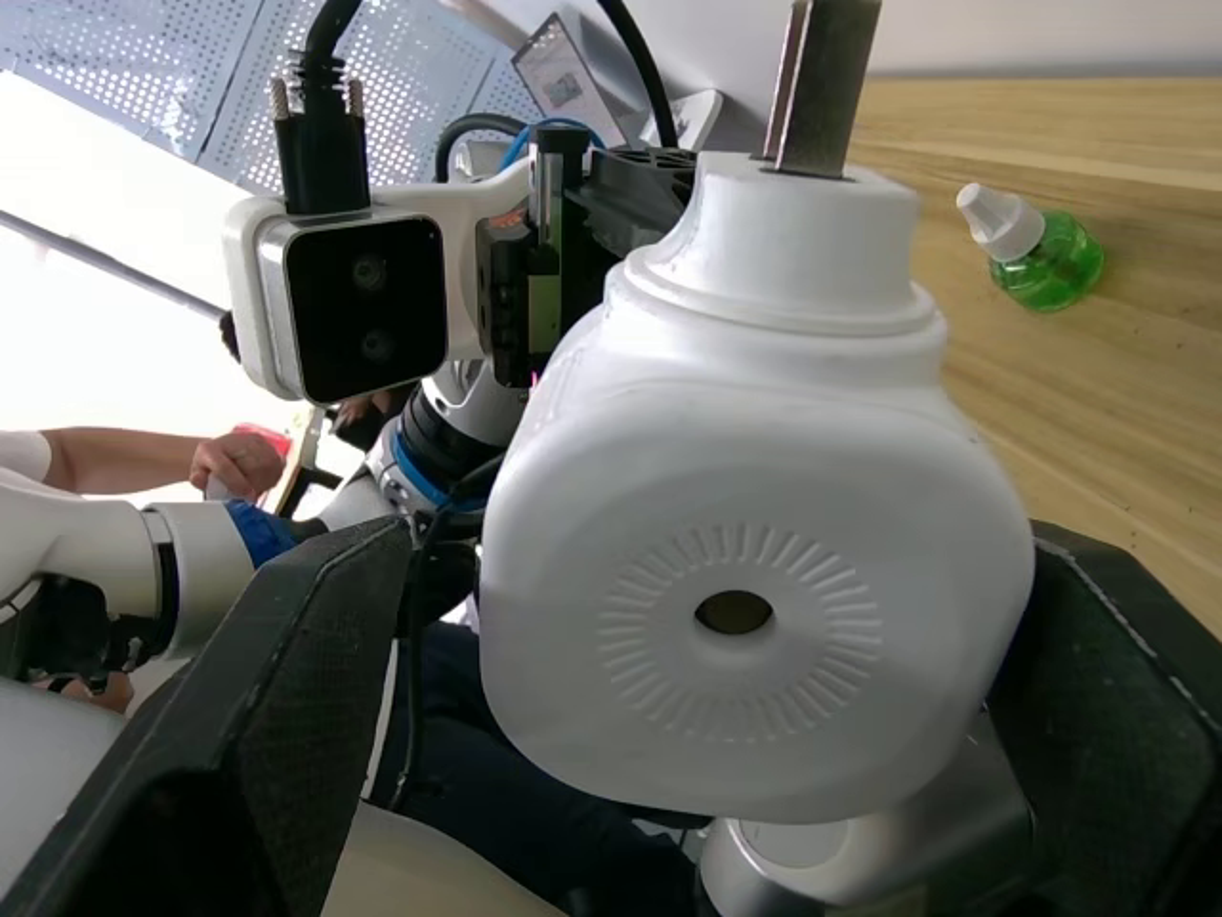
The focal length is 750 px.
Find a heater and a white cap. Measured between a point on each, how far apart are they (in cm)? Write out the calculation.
Heater: pixel (743, 575), depth ≈ 7.8 cm
White cap: pixel (1020, 243), depth ≈ 36.6 cm
Difference across the image ≈ 22.4 cm
Depth difference = 36.6 - 7.8 = 28.8 cm
Distance = √(difference across the image² + depth difference²) = √(22.4² + 28.8²) = 36.5 cm
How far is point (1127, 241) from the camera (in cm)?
38.7
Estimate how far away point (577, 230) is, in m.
0.18
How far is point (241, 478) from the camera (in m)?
0.90
